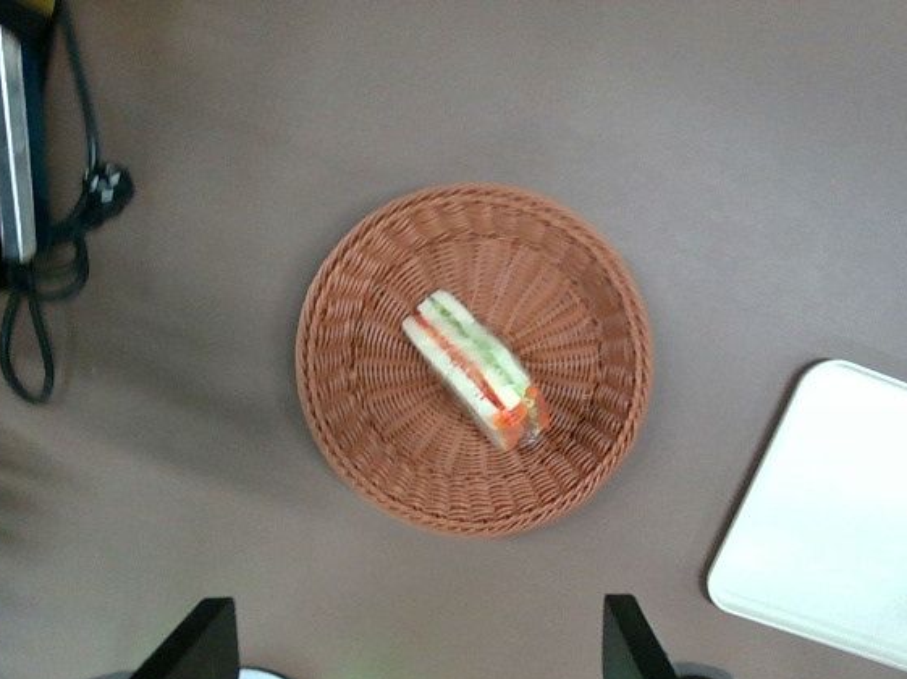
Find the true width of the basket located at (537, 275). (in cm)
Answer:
~28.9 centimeters
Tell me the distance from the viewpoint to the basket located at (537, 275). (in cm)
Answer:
~53.7 centimeters
